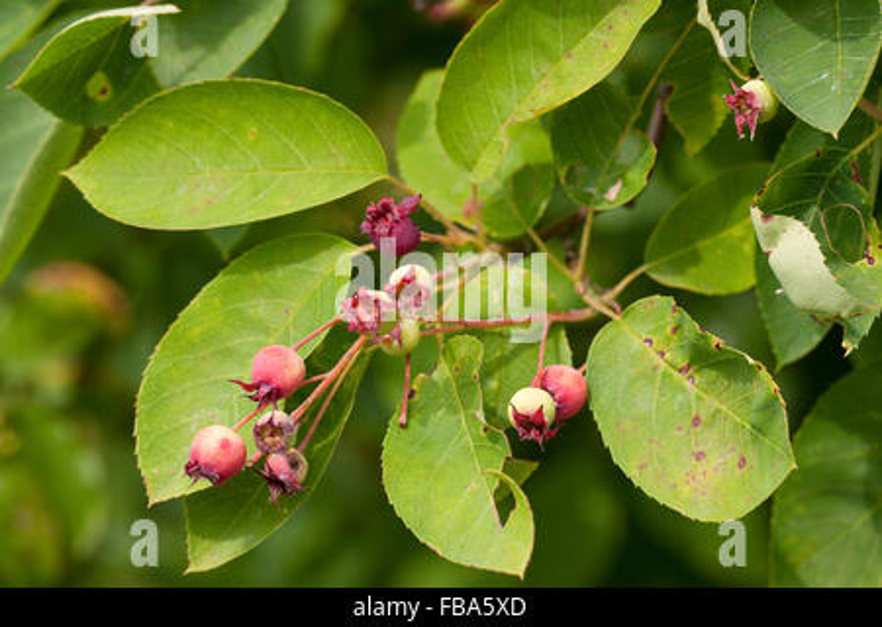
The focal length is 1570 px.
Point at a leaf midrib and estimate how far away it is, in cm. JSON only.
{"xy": [700, 390], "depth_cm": 24.0}
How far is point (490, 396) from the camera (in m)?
0.252
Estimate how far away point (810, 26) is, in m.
0.233
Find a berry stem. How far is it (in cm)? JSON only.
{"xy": [512, 320], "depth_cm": 25.2}
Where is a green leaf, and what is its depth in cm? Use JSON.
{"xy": [226, 157], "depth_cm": 25.4}
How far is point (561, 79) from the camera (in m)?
0.246
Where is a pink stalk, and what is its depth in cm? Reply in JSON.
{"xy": [332, 392], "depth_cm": 24.7}
